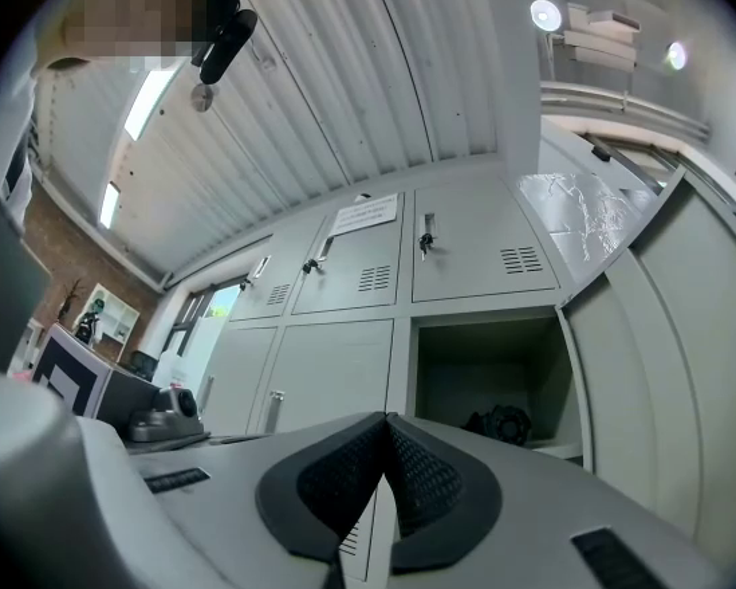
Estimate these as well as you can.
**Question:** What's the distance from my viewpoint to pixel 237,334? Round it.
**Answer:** Maybe 0.52 metres.

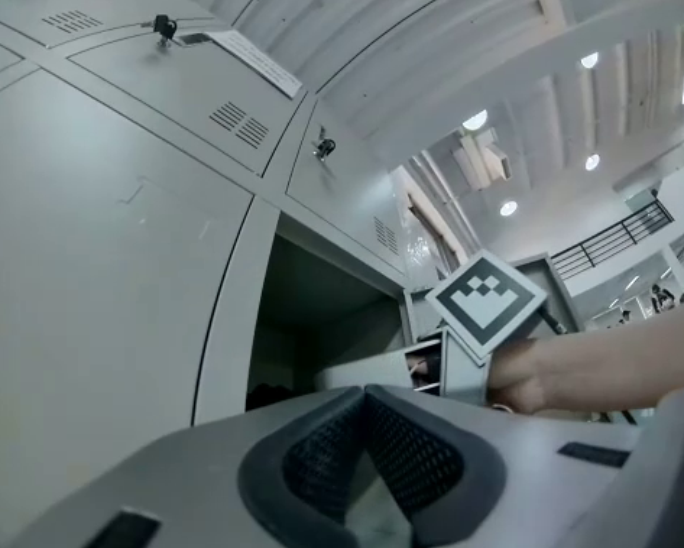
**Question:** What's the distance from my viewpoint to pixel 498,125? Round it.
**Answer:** Maybe 2.99 metres.

